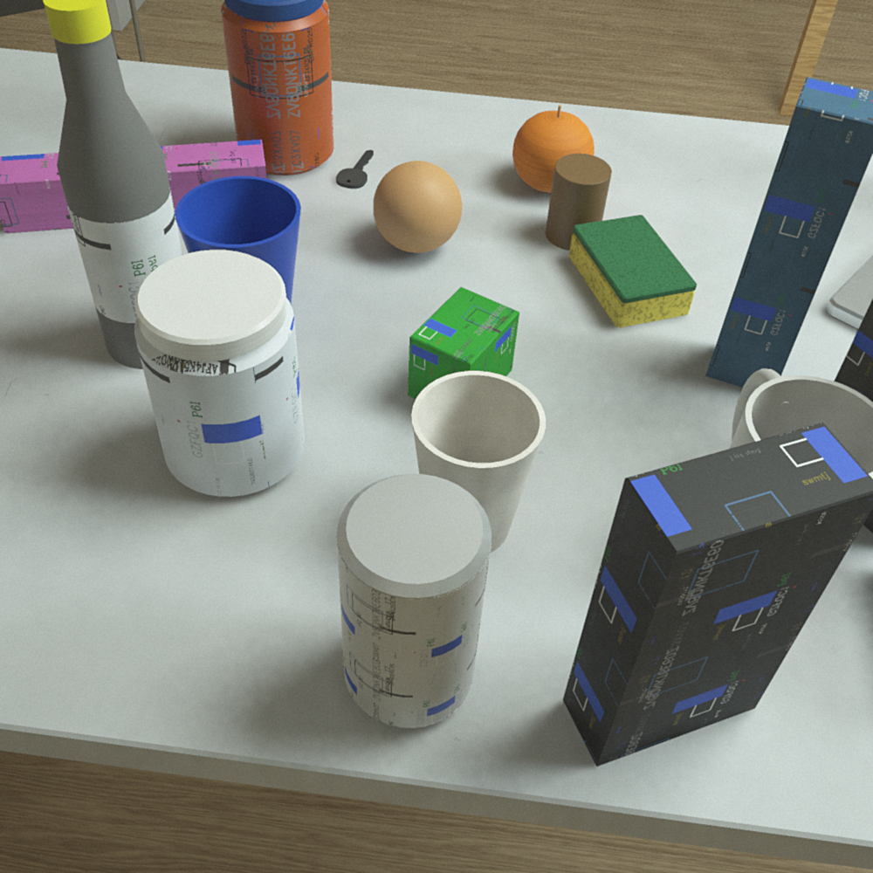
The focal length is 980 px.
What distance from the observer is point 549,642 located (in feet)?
1.703

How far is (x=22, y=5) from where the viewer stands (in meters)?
1.878

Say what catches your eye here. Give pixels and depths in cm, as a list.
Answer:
- box (463, 340): 60.1 cm
- bottle (109, 174): 54.3 cm

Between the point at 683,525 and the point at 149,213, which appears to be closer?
the point at 683,525

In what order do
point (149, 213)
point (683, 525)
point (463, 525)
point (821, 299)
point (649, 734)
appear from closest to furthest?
point (683, 525)
point (463, 525)
point (649, 734)
point (149, 213)
point (821, 299)

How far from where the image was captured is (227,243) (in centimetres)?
68.5

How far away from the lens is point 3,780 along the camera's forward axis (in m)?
1.341

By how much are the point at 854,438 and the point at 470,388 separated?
0.671ft

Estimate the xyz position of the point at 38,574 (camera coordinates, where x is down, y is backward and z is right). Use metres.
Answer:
(0.076, -0.534, -0.217)

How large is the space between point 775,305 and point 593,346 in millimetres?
127

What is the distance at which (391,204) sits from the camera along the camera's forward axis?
2.302 feet

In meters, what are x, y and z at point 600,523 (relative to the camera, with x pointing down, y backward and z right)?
(0.051, -0.575, 0.096)

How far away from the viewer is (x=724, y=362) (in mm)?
650

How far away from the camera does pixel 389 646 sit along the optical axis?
1.392 feet

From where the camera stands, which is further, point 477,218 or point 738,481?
point 477,218

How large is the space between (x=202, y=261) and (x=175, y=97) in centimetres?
43.3

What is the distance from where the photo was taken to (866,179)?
844 millimetres

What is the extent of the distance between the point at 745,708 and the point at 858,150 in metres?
0.299
